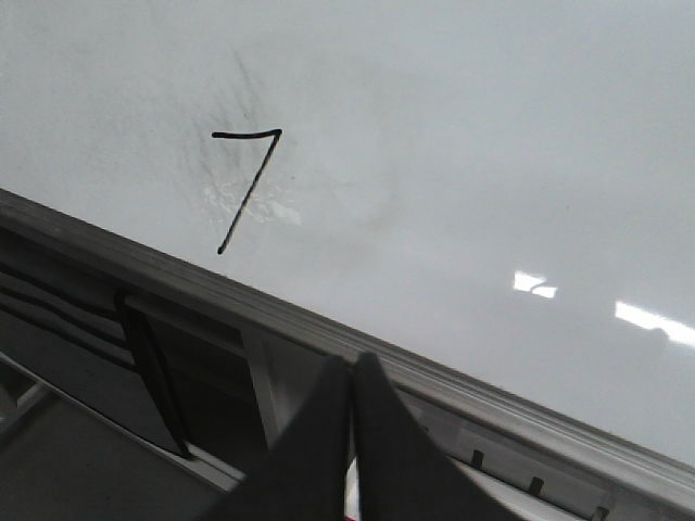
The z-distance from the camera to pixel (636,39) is 230 mm.
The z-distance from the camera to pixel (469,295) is 261 mm.
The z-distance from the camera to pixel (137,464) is 1130 mm.
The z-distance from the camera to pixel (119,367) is 566 mm.
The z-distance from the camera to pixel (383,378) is 99 mm.
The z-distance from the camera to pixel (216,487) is 679 mm.
